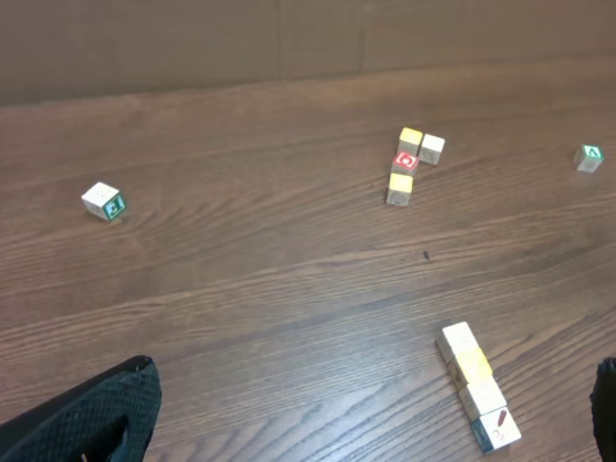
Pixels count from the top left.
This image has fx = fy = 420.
> In a per-half count of items, which half's total, right or left, does the white-and-green cube seen at (x=104, y=200) not add to?
right
> Sliding the camera sideways to centre the small wooden block seen at (x=433, y=146), which way should it move, left or right?
right
> Which way would a fan aimed from the small wooden block seen at (x=433, y=146) at the white-and-green cube seen at (x=104, y=200) push the air, right or left as seen by the camera?
left
